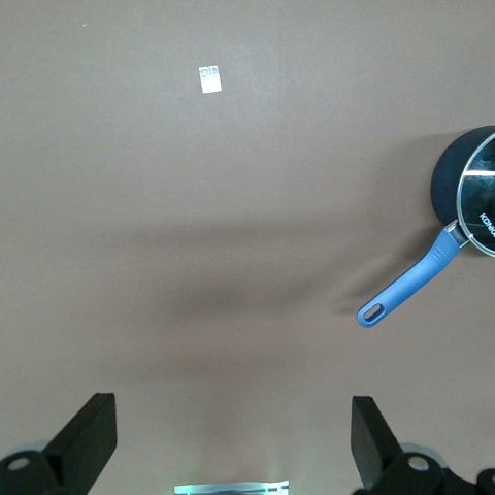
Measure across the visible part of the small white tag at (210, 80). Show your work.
True span ~ 3.2 cm
Edge pixels: (208, 66), (212, 93)
Span in pixels = sqrt((212 - 208)**2 + (93 - 66)**2) = 27 px
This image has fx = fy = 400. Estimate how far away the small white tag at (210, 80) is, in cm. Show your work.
Distance from the camera = focal length * true span / span in pixels = 400 * 3.2 / 27 = 47.4 cm
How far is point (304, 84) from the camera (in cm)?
51.4
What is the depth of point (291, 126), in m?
0.53
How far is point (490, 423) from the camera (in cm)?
67.0
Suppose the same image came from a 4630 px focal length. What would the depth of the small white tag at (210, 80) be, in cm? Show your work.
Distance from the camera = focal length * true span / span in pixels = 4630 * 3.2 / 27 = 548.7 cm
